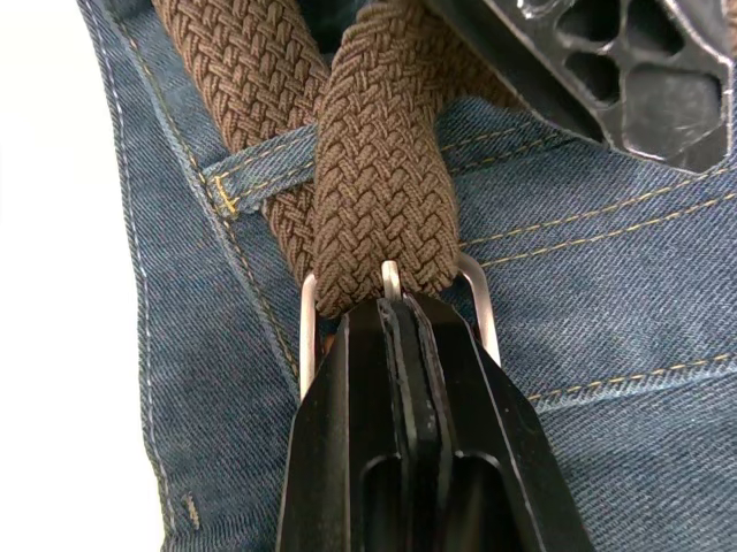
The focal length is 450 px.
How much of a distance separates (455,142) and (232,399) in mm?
80

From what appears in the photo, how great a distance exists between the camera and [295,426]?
6.4 centimetres

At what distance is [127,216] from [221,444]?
7.2 cm

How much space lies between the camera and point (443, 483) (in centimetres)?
5.8

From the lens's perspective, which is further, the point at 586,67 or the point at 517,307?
the point at 517,307

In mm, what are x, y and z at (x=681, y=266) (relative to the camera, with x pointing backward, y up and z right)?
(-95, 1, 67)

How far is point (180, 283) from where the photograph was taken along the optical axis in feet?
0.384

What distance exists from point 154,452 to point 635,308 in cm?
11.1

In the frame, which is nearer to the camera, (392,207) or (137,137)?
(392,207)

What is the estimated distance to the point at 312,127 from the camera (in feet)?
0.327

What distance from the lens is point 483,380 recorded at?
0.065 metres

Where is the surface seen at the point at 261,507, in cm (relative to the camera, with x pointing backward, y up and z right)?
(-9.4, -5.0, -2.2)

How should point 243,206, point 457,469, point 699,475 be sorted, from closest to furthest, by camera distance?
1. point 457,469
2. point 699,475
3. point 243,206

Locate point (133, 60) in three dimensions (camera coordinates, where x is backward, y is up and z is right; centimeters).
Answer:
(-13.6, 6.4, -7.1)

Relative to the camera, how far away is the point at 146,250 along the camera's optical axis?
12.4 cm

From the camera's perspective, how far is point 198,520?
0.317 feet

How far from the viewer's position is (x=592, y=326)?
95mm

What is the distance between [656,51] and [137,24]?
13.8 centimetres

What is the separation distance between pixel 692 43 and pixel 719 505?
81 millimetres

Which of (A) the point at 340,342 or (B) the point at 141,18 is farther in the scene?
(B) the point at 141,18

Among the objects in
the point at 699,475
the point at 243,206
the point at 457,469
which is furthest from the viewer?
the point at 243,206

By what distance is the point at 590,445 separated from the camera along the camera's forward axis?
0.296 feet
